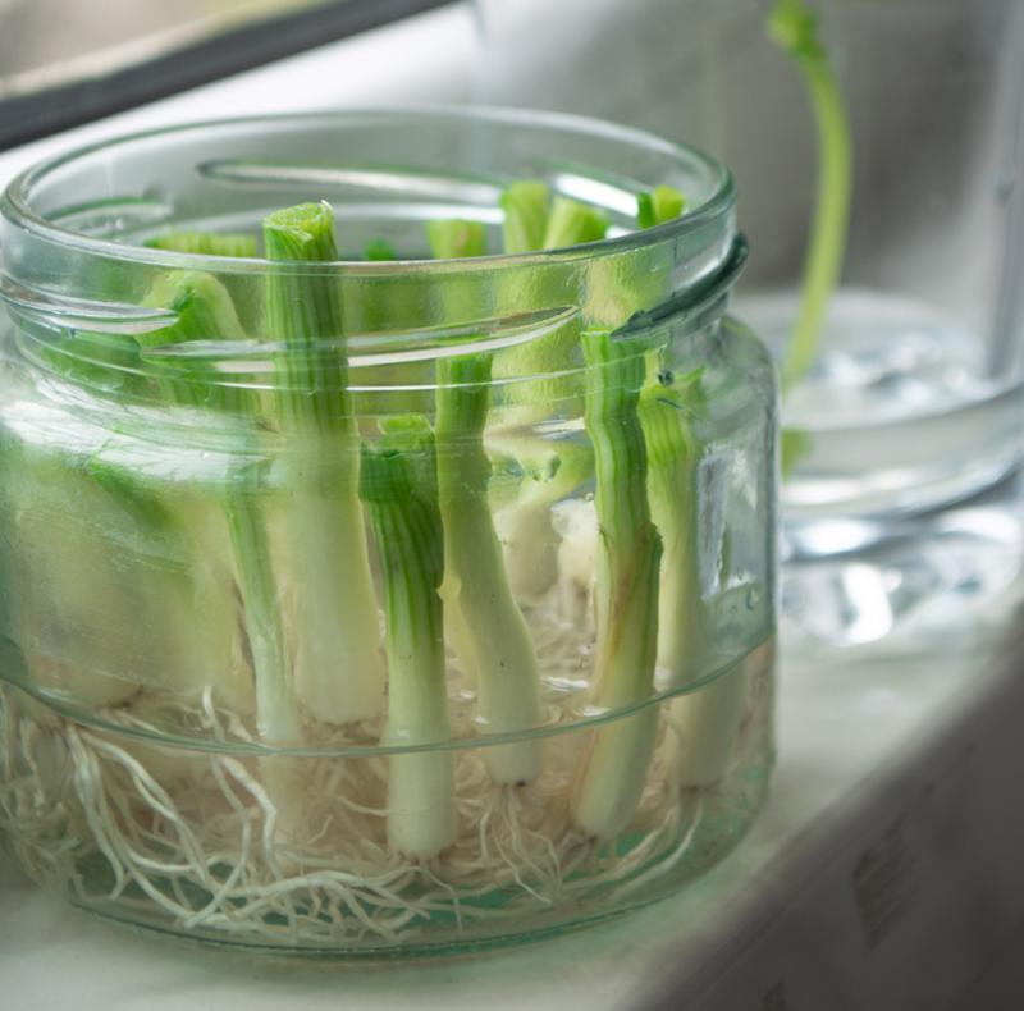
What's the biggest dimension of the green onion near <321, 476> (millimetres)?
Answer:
close to 58 millimetres
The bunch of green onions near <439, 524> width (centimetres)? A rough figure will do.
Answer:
About 8 centimetres, judging by the image.
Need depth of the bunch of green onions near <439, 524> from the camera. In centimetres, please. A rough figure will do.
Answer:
It's 30 centimetres away.
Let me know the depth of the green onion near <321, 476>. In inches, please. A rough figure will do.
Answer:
The green onion near <321, 476> sits about 12 inches away.
